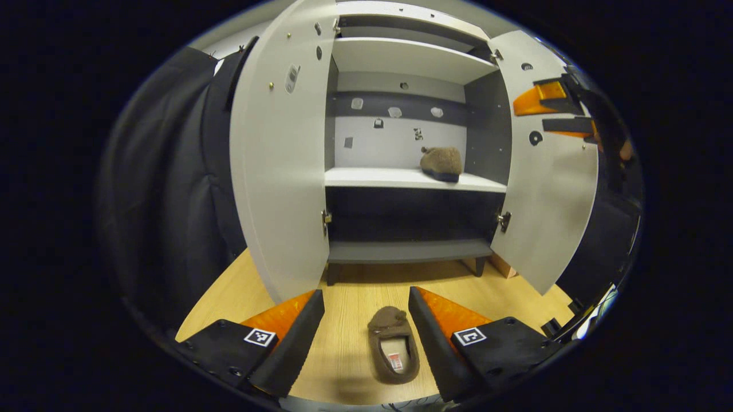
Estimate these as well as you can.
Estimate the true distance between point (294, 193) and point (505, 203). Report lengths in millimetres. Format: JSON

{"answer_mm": 544}

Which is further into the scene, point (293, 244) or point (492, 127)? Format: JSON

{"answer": "point (492, 127)"}

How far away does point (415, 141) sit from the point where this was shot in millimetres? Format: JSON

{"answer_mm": 675}

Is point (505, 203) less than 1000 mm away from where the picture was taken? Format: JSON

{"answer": true}

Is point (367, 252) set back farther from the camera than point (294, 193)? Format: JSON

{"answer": true}

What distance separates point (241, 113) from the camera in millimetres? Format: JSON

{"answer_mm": 100}

